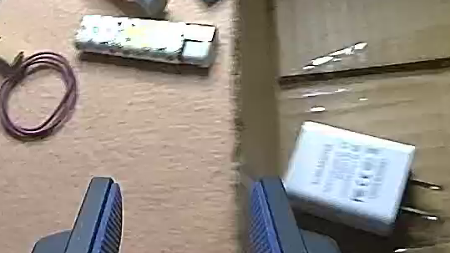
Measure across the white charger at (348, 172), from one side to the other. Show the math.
Actual size ≈ 3.6 cm
Opposite edges: (333, 223), (360, 133)
Apparent size = √((360 − 333)² + (223 − 133)²) = 94 px
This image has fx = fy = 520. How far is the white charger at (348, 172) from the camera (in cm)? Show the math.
Depth = focal length × actual size ÷ apparent size = 520 × 3.6 ÷ 94 = 19.9 cm
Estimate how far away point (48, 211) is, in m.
0.250
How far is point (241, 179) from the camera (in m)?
0.170
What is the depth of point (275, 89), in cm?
23.7
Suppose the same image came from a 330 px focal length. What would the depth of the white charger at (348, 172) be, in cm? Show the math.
Depth = focal length × actual size ÷ apparent size = 330 × 3.6 ÷ 94 = 12.6 cm
